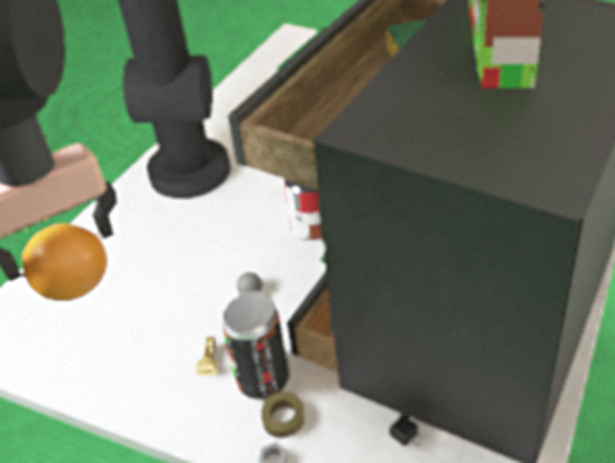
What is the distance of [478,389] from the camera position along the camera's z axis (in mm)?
865

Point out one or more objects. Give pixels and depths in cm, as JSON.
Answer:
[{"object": "jar", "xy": [256, 344], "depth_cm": 94.4}]

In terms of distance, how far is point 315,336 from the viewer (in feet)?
3.31

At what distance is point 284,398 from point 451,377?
234 millimetres

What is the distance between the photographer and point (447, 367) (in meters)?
0.87

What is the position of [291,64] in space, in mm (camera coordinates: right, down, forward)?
(-19, -191, 862)

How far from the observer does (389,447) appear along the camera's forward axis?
957 millimetres

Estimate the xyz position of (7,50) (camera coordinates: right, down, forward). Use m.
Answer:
(-0.228, -0.141, 0.612)

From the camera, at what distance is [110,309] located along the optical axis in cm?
116.9

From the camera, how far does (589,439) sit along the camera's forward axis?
1.89m

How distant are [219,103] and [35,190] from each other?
817 millimetres

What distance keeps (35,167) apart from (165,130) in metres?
0.55

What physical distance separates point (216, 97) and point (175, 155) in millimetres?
288

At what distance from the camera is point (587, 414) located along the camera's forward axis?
193.3 cm

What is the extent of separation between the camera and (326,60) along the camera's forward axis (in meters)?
0.91
